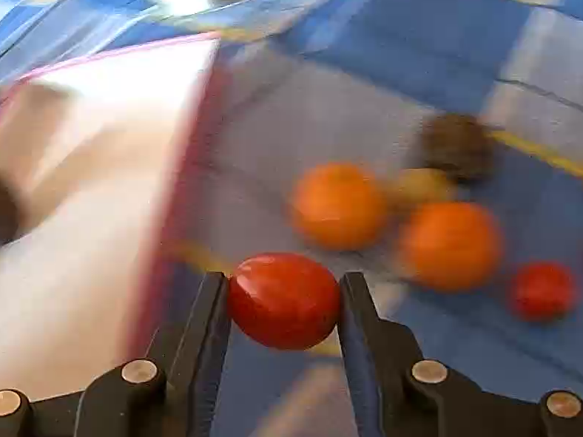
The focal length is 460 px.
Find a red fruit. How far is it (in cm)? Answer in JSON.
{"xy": [285, 299], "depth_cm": 10.7}
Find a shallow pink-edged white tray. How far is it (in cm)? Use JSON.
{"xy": [92, 143], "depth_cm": 30.0}
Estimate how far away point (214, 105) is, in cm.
28.4
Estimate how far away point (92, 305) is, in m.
0.212
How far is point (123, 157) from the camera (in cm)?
28.2
